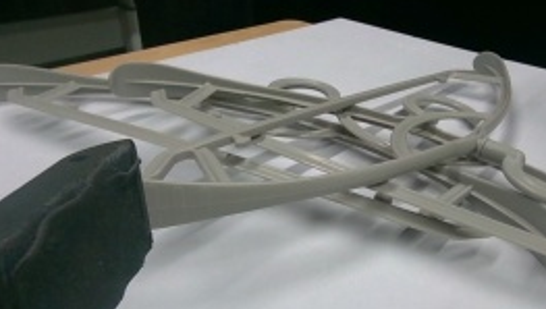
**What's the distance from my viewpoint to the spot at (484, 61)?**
Somewhere near 456 mm.

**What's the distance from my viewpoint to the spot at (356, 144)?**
Somewhere near 319 mm.

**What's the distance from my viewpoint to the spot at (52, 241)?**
Somewhere near 67 mm.

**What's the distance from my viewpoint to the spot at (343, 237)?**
Somewhere near 241 mm.

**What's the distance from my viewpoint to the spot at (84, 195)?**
Somewhere near 74 mm.

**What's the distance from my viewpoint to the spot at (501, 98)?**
Somewhere near 368 mm.

